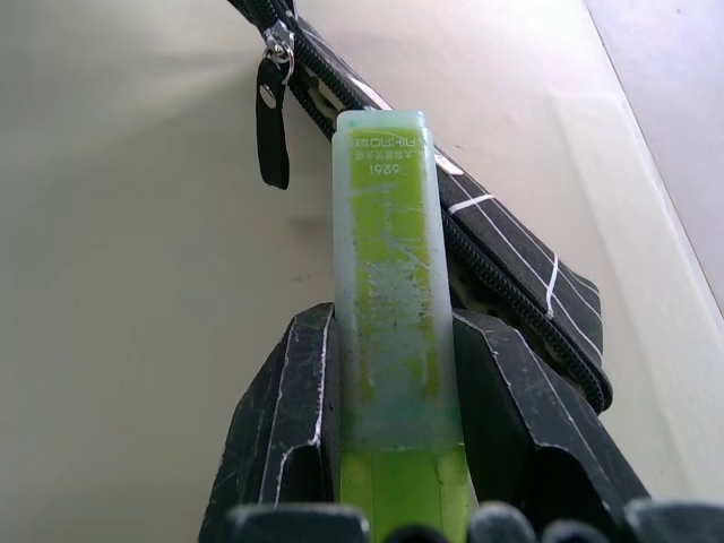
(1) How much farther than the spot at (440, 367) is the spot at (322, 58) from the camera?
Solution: around 84 mm
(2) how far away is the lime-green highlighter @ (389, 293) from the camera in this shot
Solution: around 91 mm
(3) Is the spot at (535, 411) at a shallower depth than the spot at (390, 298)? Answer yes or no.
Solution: yes
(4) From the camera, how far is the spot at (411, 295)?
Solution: around 90 mm
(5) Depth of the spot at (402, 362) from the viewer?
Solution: around 85 mm
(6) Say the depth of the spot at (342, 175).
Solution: around 103 mm
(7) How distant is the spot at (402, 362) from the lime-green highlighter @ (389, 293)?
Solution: around 14 mm
